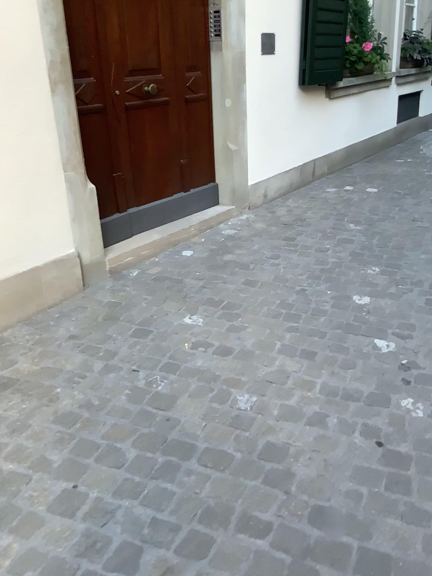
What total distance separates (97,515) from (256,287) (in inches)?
66.2

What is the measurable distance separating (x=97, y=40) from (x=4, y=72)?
2.69ft

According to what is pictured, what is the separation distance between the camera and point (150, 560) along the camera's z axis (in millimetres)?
1518

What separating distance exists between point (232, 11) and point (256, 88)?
0.59 metres

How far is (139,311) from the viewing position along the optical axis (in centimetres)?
284

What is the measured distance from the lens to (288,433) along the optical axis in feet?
6.52

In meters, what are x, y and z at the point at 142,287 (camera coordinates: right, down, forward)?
(-0.40, 0.00, 3.11)

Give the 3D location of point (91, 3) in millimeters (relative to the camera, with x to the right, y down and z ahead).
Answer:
(-674, -1546, 3035)

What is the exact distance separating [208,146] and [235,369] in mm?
2278

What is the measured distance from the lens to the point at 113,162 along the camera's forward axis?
3.41 meters

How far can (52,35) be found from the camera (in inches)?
106

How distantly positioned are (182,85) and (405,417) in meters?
2.68

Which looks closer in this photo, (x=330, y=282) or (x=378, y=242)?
(x=330, y=282)

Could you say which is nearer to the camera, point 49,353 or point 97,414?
point 97,414

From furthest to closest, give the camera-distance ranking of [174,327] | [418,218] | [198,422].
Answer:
1. [418,218]
2. [174,327]
3. [198,422]

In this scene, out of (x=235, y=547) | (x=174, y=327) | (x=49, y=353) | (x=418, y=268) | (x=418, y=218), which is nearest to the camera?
(x=235, y=547)

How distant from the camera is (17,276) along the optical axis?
271 centimetres

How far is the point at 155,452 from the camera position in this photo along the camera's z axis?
1907 mm

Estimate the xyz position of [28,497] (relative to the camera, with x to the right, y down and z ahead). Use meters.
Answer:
(-0.57, 0.63, 1.73)

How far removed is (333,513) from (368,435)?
396 millimetres

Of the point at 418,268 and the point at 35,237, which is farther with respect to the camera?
the point at 418,268

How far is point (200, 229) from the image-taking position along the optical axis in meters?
3.95

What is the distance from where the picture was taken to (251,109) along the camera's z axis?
4.16 m
